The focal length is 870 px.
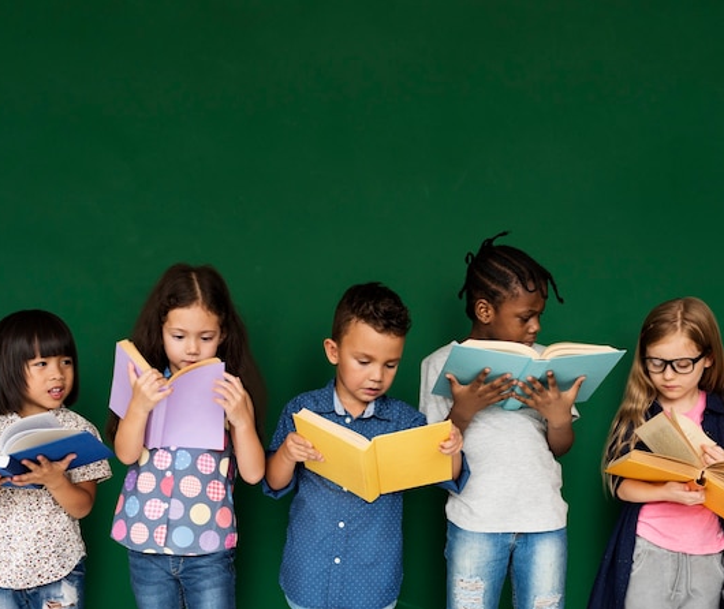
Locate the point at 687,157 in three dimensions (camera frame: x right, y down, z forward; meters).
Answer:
(1.05, -0.47, 2.81)

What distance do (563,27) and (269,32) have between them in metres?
0.93

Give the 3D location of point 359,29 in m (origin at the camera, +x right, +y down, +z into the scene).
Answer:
(-0.01, -0.87, 2.77)

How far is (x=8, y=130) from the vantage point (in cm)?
272

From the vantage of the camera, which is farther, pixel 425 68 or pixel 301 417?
pixel 425 68

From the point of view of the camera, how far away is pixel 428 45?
9.11 ft

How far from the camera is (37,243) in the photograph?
2.72m

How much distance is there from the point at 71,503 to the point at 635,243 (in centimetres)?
185

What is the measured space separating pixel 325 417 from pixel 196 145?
1.03 meters

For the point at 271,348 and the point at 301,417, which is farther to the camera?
the point at 271,348

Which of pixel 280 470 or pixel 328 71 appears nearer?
pixel 280 470

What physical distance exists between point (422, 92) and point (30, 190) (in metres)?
1.26

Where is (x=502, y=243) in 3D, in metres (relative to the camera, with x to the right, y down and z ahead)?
(0.44, -0.19, 2.77)

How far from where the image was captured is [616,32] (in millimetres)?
2797

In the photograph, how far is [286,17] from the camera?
109 inches

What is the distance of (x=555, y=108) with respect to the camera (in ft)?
9.16

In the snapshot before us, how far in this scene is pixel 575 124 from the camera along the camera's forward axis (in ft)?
9.15

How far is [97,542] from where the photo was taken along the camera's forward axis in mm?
2725

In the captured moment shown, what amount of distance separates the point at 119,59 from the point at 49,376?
1055 millimetres

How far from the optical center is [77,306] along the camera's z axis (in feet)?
8.94

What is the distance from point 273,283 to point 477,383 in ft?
2.85
